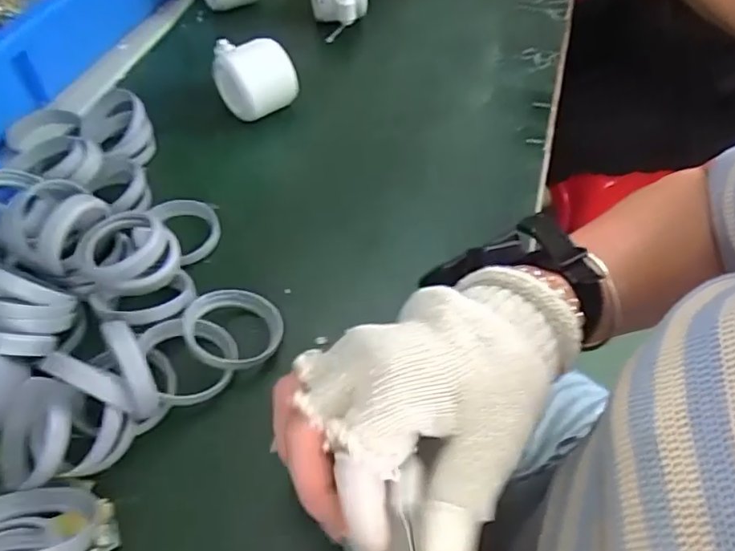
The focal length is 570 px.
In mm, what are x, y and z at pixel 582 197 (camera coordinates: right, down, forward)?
(393, -141, 1024)

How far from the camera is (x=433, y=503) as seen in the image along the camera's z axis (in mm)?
224

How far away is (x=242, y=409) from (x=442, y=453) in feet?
0.575

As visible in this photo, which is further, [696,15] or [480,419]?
[696,15]

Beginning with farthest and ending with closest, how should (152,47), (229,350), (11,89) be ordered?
(152,47), (11,89), (229,350)

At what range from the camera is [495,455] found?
0.744 feet

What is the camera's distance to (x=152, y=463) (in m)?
0.339

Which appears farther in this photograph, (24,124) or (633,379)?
(24,124)

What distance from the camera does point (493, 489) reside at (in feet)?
0.739

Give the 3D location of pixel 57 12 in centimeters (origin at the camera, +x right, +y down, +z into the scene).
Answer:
(-25.3, -21.5, 49.0)

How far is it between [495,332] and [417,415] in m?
0.049

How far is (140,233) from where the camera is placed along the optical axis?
1.430ft

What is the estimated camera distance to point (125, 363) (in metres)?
0.330

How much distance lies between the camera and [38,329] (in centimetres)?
35.6

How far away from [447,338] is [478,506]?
67 mm

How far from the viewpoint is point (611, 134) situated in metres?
0.810

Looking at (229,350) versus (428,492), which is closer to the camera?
(428,492)

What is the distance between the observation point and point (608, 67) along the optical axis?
2.571ft

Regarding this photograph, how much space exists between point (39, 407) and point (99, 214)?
138 millimetres

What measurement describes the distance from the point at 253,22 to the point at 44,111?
0.242 metres

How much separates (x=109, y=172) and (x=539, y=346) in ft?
1.221

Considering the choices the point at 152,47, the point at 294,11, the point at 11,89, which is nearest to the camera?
the point at 11,89

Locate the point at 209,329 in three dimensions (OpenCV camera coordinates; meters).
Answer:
(-0.102, 0.036, 0.379)
